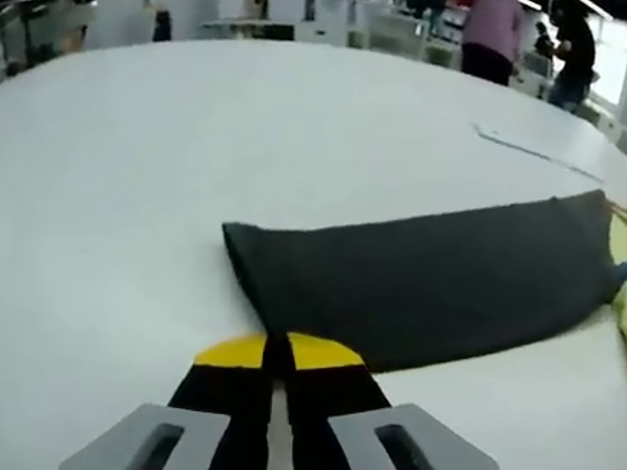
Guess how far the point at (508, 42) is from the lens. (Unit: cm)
It's roughly 141.4 cm from the lens.

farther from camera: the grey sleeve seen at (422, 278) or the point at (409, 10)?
I'd go with the point at (409, 10).

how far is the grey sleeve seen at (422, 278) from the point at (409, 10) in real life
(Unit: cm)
I'd say 647.9 cm.

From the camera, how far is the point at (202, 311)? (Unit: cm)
About 14.3 cm from the camera.

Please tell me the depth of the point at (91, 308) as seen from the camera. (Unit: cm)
Depth: 12.9 cm.

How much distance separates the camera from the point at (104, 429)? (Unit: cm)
8.7 cm, roughly.

